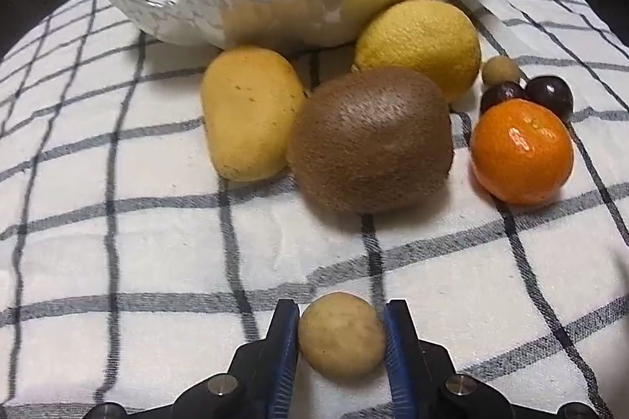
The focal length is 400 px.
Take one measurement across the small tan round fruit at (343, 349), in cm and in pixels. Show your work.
True size ≈ 2.7 cm
Edge pixels: (334, 291), (349, 383)
Apparent size = sqrt((349 - 334)^2 + (383 - 291)^2) = 93 px
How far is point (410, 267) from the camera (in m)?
0.148
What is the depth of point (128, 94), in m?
0.218
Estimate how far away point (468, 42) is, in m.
0.163
